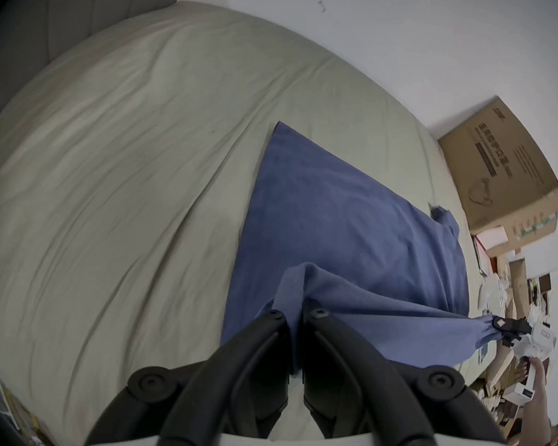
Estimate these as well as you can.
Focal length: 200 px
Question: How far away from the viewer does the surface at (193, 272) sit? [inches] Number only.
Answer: 6.9

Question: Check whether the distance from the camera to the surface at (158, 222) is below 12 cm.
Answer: No

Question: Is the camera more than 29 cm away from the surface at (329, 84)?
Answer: Yes

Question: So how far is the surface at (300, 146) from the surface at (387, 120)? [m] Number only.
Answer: 0.440

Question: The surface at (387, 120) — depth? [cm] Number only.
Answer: 52.2

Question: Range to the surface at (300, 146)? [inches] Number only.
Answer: 11.3

